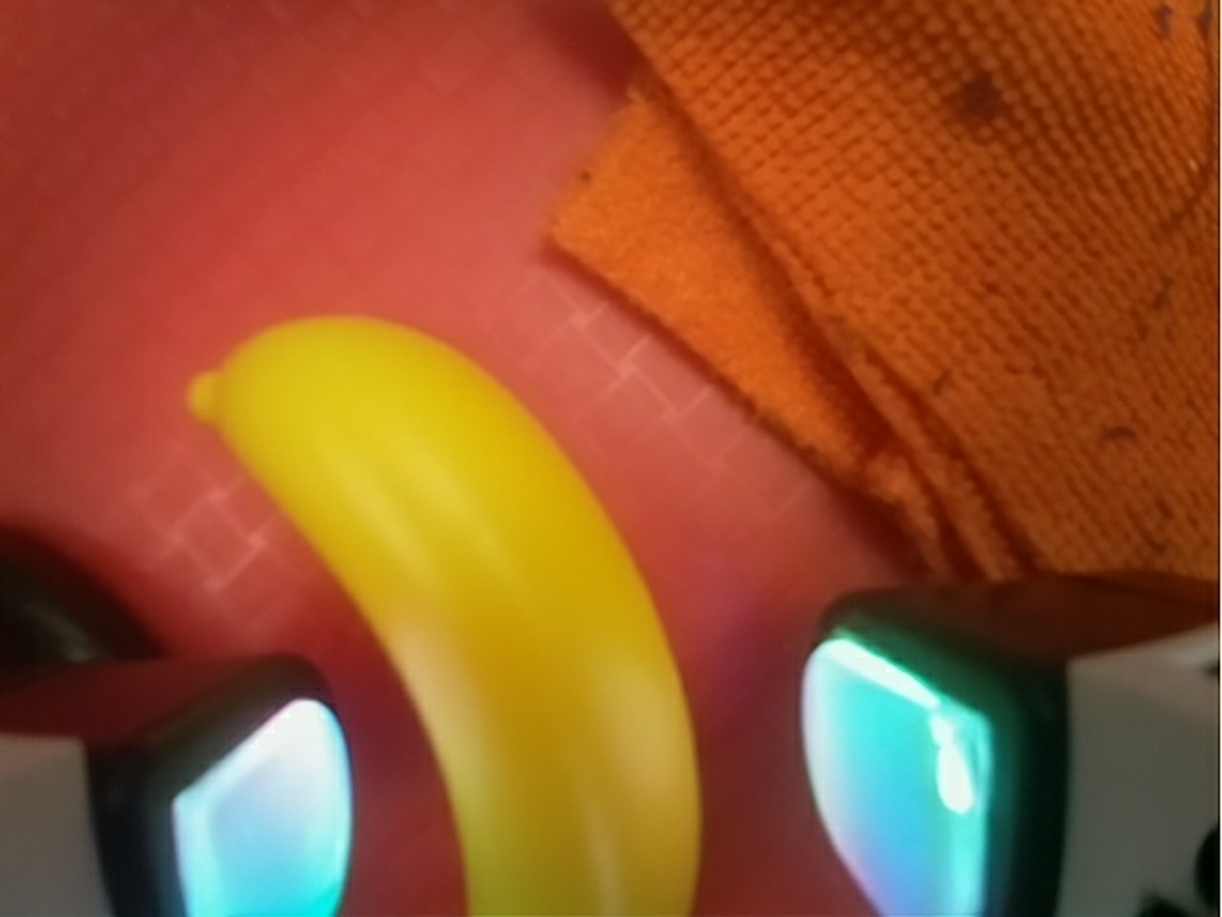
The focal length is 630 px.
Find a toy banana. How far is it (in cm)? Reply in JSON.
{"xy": [478, 610], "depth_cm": 5.4}
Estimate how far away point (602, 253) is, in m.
0.07
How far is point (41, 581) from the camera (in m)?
0.07
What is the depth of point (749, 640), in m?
0.08
